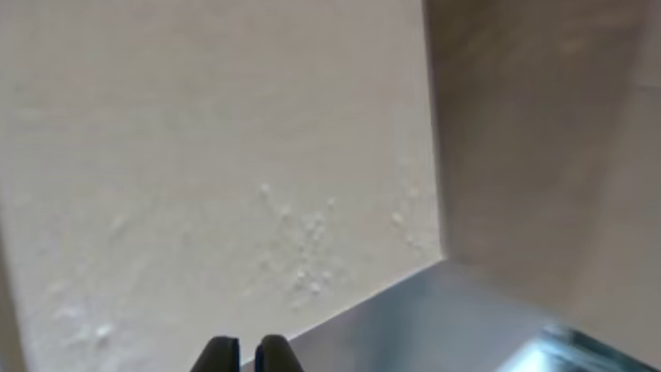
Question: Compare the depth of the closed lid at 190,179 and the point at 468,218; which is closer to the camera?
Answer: The closed lid at 190,179

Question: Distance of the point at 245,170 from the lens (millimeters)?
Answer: Approximately 209 mm

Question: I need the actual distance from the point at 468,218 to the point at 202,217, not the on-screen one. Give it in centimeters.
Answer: Approximately 46.2 cm

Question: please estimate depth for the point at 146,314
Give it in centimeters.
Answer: Approximately 17.9 cm

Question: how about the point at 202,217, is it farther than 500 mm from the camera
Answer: No

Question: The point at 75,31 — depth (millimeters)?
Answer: Approximately 149 mm

